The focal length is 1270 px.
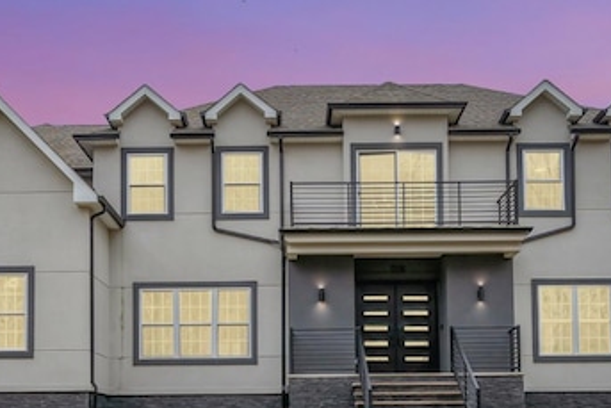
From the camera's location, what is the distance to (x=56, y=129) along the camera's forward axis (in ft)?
103

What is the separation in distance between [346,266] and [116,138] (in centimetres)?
580

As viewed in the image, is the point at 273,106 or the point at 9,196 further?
the point at 273,106

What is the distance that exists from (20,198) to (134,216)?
10.5 feet

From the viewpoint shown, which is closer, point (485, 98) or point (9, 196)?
point (9, 196)

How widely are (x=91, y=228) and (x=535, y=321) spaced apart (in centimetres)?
987

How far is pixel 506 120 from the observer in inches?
1118

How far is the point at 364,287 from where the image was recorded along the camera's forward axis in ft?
94.0

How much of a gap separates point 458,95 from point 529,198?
395cm

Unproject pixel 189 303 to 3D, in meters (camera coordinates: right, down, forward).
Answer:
(-2.55, 2.20, 27.83)

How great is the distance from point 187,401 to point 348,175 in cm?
608

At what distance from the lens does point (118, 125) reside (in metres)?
27.9

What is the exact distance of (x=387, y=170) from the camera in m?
28.1

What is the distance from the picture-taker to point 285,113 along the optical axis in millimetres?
29456

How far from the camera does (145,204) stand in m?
28.0

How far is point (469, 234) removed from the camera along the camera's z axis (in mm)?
26820

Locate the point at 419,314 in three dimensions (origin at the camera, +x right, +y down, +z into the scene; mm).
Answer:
(2560, 2486, 28617)

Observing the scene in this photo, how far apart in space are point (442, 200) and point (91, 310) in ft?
26.7

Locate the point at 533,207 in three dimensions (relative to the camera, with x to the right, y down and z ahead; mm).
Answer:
(5029, 85, 28337)

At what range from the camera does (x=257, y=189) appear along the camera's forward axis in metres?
28.2
